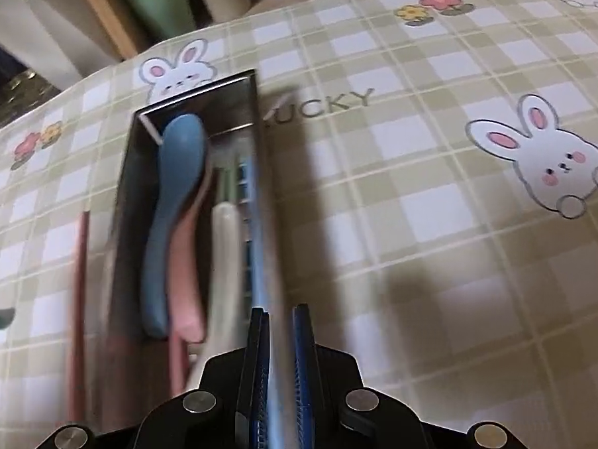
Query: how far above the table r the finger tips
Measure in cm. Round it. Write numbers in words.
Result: seven centimetres
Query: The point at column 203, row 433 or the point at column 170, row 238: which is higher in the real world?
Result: the point at column 203, row 433
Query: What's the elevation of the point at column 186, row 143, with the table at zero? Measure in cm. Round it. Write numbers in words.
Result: three centimetres
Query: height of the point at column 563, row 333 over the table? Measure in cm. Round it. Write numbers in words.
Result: zero centimetres
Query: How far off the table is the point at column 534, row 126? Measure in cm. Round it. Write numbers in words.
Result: zero centimetres
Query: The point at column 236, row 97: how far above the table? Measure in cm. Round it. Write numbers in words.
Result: three centimetres
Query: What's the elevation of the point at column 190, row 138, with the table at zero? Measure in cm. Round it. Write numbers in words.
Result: three centimetres
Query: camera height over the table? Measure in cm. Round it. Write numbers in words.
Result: nineteen centimetres
